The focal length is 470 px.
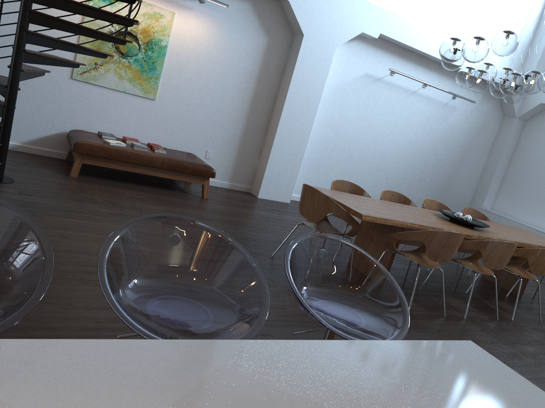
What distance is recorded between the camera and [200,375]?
1023 millimetres

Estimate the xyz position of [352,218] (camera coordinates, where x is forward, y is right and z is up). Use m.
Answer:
(4.38, 0.74, -0.13)

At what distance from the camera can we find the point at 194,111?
6887 millimetres

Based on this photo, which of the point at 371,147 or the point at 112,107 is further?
the point at 371,147

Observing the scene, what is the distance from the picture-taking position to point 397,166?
8.92m

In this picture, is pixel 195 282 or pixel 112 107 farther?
pixel 112 107

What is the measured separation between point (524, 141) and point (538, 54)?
1.70 m

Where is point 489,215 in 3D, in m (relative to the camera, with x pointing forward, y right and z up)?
(9.53, 4.39, -0.23)

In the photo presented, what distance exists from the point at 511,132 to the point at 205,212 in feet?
23.1

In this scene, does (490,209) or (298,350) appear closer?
(298,350)

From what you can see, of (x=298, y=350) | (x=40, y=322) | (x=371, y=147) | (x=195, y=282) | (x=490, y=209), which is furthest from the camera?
(x=490, y=209)

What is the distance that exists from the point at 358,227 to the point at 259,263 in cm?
100

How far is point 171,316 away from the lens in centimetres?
139

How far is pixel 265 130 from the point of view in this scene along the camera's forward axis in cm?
749

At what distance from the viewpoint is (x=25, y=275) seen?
1254 millimetres

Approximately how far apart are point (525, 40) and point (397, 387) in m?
10.1

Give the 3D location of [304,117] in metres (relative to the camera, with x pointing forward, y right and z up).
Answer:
(7.37, 0.49, 1.36)

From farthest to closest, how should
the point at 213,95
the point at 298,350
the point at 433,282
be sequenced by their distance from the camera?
the point at 213,95 → the point at 433,282 → the point at 298,350

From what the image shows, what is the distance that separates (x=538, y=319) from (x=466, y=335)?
1.70 meters

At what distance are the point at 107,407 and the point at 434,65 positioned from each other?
8.85 m

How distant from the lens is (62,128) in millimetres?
6185

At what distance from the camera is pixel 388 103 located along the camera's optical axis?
8.37m

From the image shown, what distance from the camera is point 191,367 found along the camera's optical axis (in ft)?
3.42
